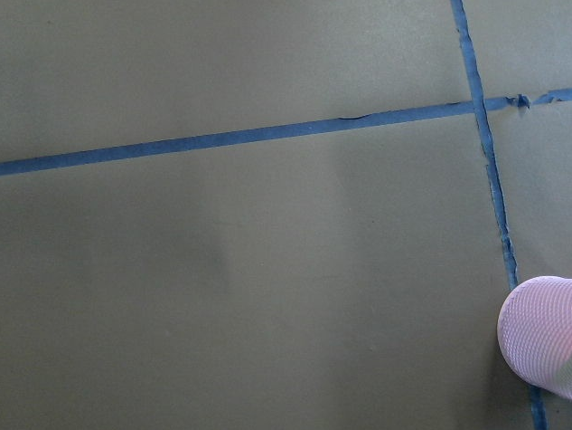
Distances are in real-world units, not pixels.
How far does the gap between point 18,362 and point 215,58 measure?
0.268 m

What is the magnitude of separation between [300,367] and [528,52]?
12.14 inches

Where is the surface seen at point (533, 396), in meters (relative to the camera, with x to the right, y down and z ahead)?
(0.183, 0.134, 0.309)

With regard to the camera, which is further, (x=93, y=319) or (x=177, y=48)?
(x=177, y=48)

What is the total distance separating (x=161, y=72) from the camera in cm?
32.8

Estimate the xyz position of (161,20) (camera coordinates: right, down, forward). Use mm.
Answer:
(-99, -154, 333)

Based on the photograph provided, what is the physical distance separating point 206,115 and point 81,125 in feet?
0.311

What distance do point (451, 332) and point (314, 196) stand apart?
14.3 centimetres

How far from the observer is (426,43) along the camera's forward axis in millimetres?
339

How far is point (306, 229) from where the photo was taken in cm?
31.8

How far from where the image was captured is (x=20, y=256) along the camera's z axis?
30.7cm

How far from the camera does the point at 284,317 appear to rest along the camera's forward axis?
12.17 inches

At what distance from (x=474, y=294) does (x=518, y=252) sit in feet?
0.157

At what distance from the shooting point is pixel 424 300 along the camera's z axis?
31.5 cm

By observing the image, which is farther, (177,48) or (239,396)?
(177,48)

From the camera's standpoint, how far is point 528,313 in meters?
0.289

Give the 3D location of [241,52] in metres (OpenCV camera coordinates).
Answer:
(-0.035, -0.128, 0.332)

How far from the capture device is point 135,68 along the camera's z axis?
328 millimetres

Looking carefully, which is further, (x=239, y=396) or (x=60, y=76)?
(x=60, y=76)

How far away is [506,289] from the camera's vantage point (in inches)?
12.51

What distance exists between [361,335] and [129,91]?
0.255 meters
